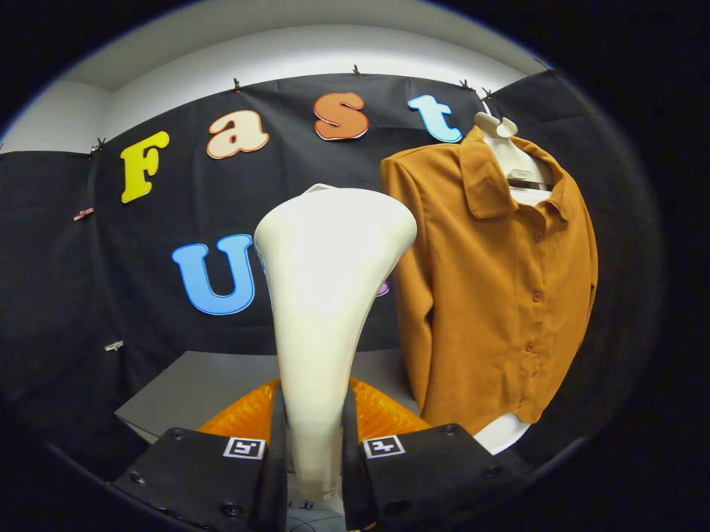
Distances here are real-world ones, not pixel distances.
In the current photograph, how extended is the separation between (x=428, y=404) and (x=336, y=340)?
1.001 feet

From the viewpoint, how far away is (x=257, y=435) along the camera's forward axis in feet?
0.225

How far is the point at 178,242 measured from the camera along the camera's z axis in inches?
29.26

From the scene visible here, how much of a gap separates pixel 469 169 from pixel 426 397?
0.373 m

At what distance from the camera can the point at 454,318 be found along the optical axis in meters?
0.297

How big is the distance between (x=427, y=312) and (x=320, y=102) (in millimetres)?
923

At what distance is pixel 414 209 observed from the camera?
29.2cm

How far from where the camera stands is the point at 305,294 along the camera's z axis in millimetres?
119

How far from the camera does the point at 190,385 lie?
14.11 inches

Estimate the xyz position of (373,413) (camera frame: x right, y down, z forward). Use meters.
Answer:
(0.012, 0.078, 0.093)

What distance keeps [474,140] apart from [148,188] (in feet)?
3.519

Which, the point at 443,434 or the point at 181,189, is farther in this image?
the point at 181,189

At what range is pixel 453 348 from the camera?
29.8 cm

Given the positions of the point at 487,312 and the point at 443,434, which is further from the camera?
the point at 487,312

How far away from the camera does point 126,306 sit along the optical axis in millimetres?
741

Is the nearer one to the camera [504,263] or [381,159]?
[504,263]

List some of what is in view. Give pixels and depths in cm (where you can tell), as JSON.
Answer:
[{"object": "grey tabletop", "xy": [191, 391], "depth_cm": 33.6}, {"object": "brown button-up shirt", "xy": [502, 288], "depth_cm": 29.7}, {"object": "white garment steamer", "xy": [325, 295], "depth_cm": 11.9}, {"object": "white mannequin stand", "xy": [511, 159]}]

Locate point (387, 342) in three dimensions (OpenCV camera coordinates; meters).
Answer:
(0.135, 0.335, 0.890)
